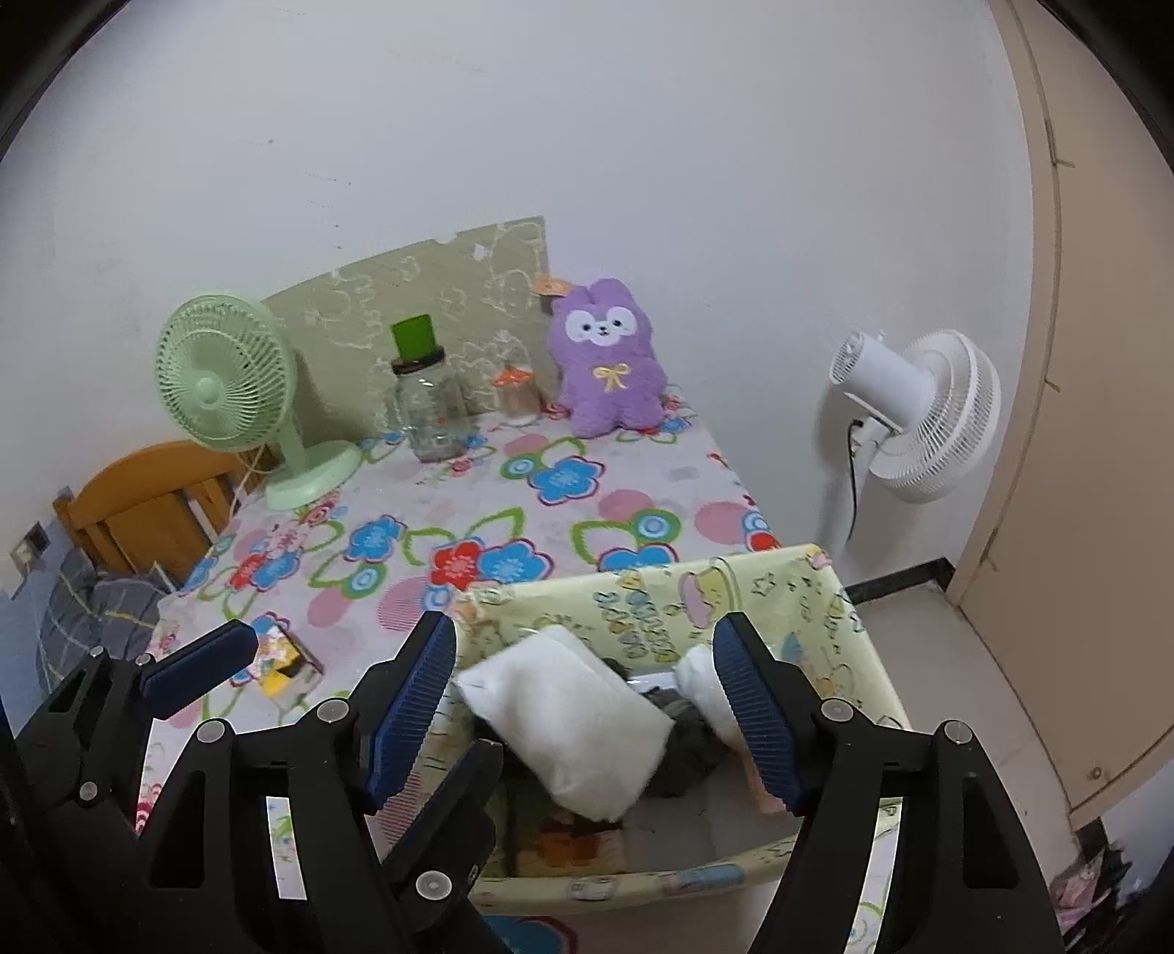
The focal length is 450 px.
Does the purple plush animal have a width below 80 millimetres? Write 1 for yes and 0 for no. 0
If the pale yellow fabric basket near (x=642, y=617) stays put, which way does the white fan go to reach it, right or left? Left
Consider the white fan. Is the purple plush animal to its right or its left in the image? Left
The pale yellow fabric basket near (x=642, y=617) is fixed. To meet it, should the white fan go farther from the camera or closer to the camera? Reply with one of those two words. Closer
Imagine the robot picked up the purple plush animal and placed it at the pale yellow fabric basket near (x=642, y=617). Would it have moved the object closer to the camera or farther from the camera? Closer
